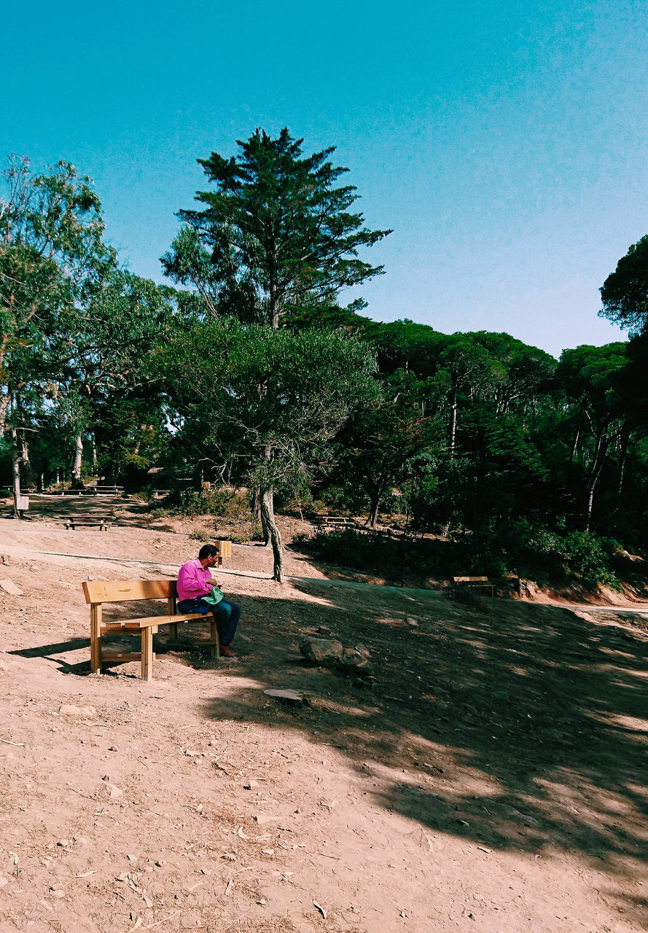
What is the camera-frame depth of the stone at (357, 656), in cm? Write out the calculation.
Opposite edges: (341, 657), (370, 657)
True size across the view: about 33.0 cm
Size in the image = 370 - 341 = 29 px
Focal length: about 560 px
Distance from the camera = focal length * true size / size in the image = 560 * 33.0 / 29 = 637.2 cm
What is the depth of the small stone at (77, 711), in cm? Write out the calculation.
Opposite edges: (59, 709), (96, 711)
True size across the view: about 26.4 cm
Size in the image = sqrt((96 - 59)^2 + (711 - 709)^2) = 37 px
Distance from the camera = focal length * true size / size in the image = 560 * 26.4 / 37 = 399.6 cm
